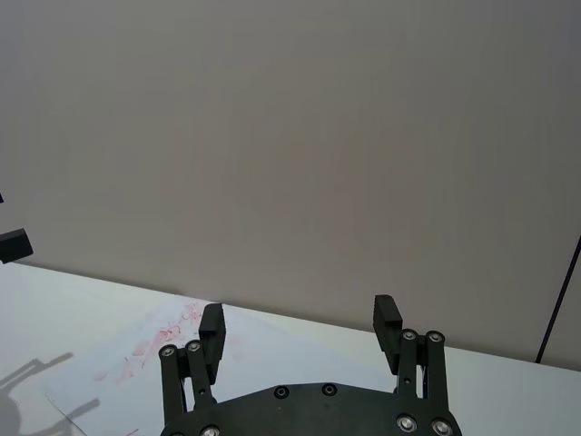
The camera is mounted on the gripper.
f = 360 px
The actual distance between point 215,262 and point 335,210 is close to 167mm.
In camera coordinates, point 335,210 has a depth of 383mm.
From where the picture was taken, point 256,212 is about 406mm away.
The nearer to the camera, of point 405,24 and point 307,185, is point 405,24.
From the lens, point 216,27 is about 341mm away.
